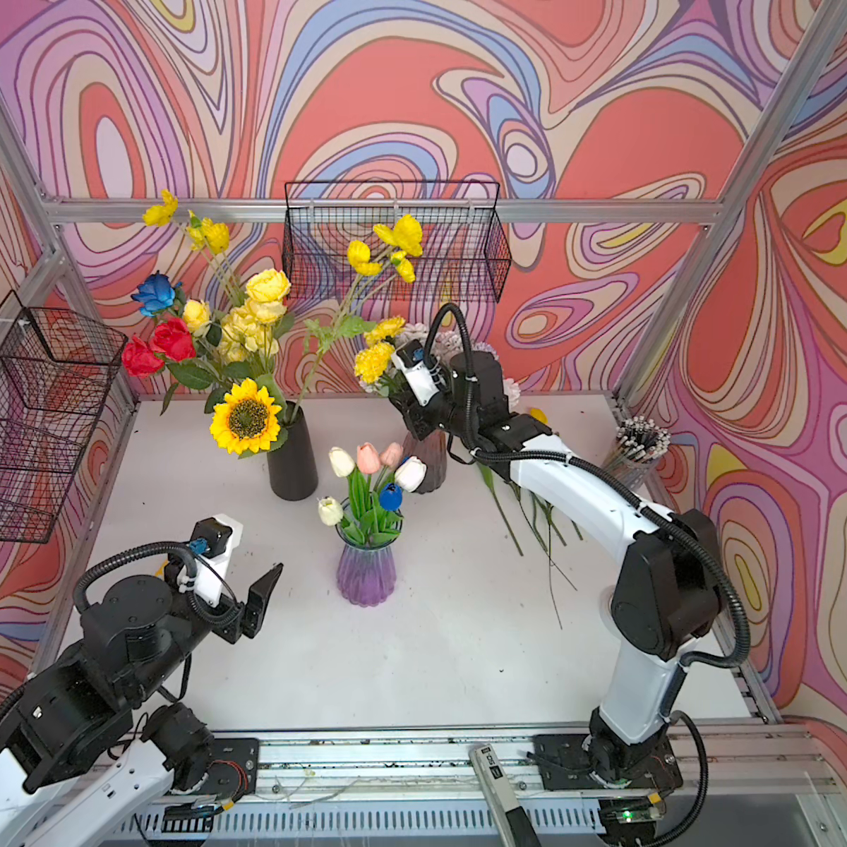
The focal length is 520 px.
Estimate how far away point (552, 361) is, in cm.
120.4
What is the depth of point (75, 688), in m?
0.454
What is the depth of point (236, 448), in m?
0.658
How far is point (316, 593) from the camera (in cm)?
92.0
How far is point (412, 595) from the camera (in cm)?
91.6
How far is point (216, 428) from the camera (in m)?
0.665
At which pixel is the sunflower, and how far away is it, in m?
(244, 423), 0.667 m
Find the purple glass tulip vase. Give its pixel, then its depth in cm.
(365, 579), 96.5 cm
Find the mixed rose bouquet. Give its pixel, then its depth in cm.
(189, 347), 69.5 cm
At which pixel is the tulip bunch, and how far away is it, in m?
(376, 481), 0.779 m
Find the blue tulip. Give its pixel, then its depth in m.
(392, 495), 0.678 m
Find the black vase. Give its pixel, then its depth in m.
(289, 478), 1.032 m
